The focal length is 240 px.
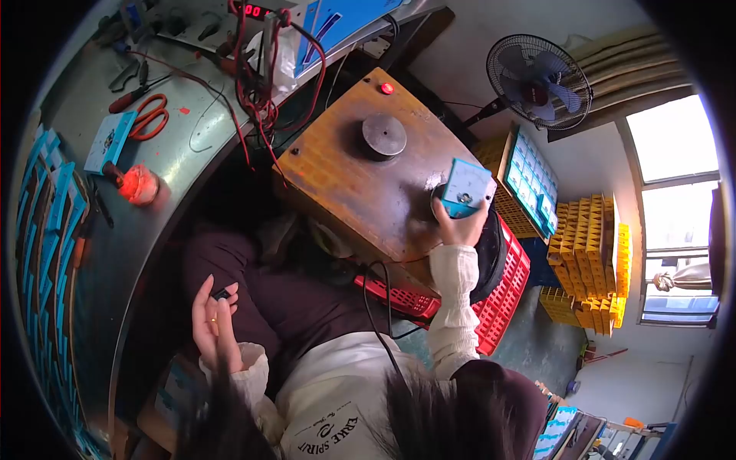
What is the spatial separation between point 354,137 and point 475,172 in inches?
9.80

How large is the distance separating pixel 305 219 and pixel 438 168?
1.581 feet

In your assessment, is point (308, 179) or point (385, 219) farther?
point (385, 219)

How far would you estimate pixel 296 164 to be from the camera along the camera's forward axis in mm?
390

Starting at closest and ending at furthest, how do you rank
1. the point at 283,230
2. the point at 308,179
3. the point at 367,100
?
the point at 308,179 → the point at 367,100 → the point at 283,230

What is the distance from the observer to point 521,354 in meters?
1.49

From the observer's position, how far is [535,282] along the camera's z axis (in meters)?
1.50

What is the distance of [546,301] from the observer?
1487mm

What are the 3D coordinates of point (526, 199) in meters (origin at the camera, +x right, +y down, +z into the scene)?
(0.790, -0.209, 0.961)

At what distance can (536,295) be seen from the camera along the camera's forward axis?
1534mm

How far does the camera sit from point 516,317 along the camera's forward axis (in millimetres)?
1466

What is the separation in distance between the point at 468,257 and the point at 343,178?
27.3 cm

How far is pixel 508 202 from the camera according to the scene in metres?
1.13

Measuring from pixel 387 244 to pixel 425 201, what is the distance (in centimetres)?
13.0

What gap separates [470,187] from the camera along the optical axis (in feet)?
1.40

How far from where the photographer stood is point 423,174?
48.4 cm

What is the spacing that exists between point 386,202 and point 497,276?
35.4 cm

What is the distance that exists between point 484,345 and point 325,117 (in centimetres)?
75.5

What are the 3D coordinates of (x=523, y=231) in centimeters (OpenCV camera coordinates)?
(97.5, -5.9, 123.7)

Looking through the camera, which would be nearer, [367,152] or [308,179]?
[308,179]

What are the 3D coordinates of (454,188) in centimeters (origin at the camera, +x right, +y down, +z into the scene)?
(16.6, -10.0, 41.7)

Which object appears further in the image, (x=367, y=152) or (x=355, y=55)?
(x=355, y=55)

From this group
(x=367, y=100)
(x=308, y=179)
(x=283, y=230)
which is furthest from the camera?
(x=283, y=230)
